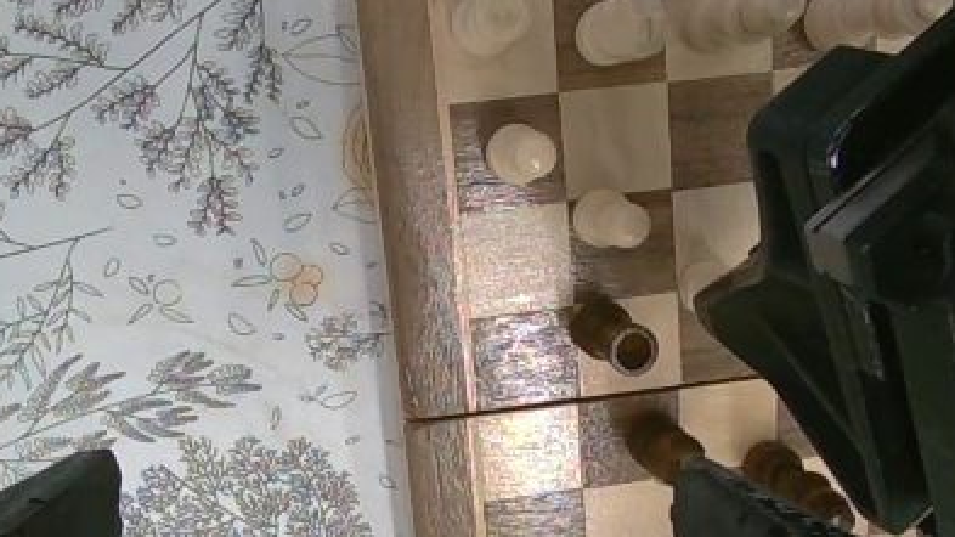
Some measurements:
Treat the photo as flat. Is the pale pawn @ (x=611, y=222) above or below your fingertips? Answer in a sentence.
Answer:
The pale pawn @ (x=611, y=222) appears above the fingertips in the photo.
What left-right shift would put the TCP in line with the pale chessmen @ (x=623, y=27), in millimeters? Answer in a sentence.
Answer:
The arm's lateral step to align the jaws with the pale chessmen @ (x=623, y=27) is 54 mm to the right.
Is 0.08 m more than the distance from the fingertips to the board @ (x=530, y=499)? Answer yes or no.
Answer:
No.
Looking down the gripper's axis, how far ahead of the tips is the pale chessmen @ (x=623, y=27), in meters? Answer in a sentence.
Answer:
The forward offset of the pale chessmen @ (x=623, y=27) from the gripper's fingertips along the tool axis is 0.124 m.
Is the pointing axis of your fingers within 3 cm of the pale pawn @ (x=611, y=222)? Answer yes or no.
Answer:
No.
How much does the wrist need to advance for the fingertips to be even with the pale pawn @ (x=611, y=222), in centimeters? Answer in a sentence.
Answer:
The approach-axis offset between the TCP and the pale pawn @ (x=611, y=222) is 10.8 cm.
